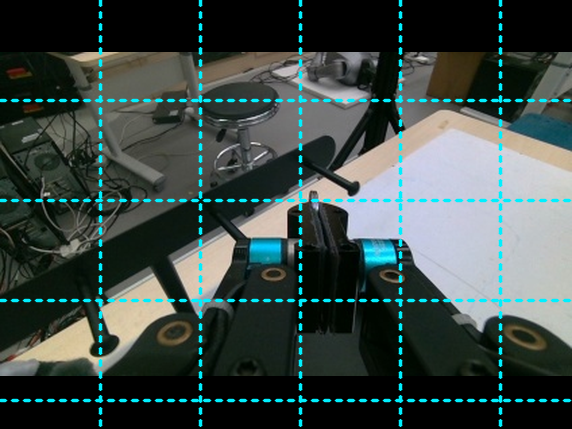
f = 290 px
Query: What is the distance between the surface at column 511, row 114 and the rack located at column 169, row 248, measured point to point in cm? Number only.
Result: 229.0
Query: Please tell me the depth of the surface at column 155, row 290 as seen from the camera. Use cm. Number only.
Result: 35.1
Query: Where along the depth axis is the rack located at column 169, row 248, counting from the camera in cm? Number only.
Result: 14.9
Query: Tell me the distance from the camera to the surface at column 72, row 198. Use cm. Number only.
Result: 134.8
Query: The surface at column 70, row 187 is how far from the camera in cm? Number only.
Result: 132.4
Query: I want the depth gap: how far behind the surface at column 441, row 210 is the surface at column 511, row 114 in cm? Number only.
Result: 138.7
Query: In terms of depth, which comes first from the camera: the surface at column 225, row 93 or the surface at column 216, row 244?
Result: surface at column 216, row 244
